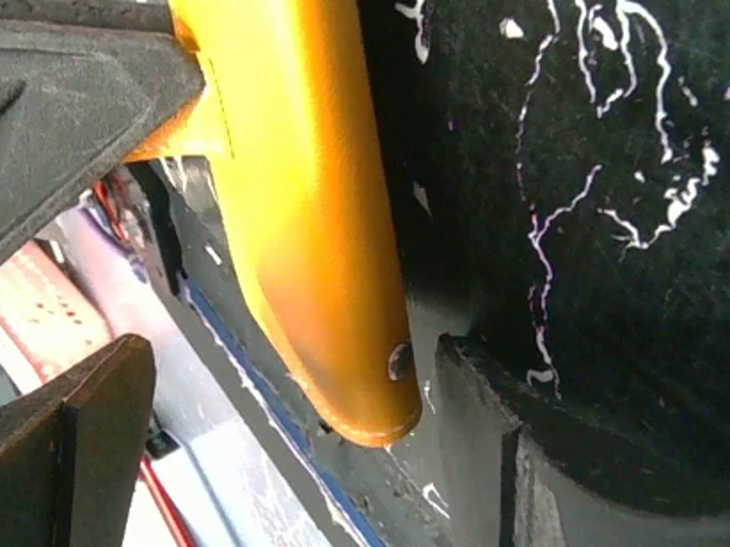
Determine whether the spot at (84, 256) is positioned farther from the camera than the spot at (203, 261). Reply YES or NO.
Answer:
YES.
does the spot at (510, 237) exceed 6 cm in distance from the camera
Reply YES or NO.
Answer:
YES.
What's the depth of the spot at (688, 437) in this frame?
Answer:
10.8 cm.
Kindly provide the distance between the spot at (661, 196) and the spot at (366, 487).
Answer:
17.9 cm.
